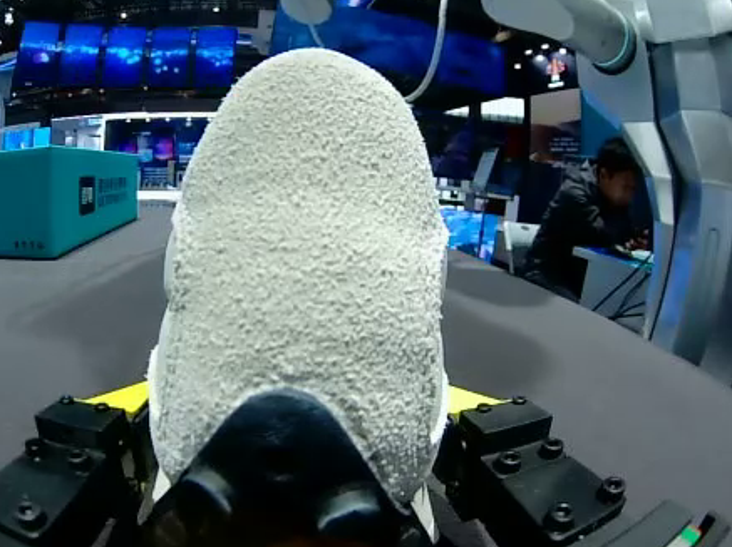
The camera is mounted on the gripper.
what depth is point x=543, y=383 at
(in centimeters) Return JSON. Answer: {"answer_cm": 19.8}
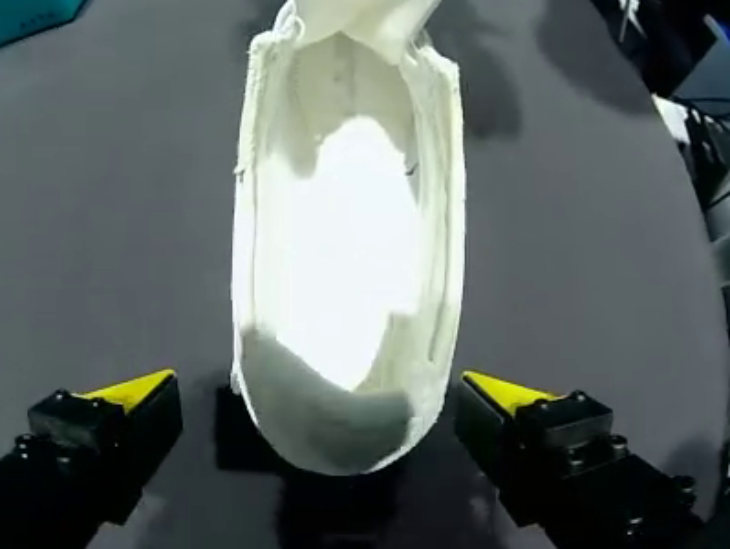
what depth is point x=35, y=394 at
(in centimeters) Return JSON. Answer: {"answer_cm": 16.1}
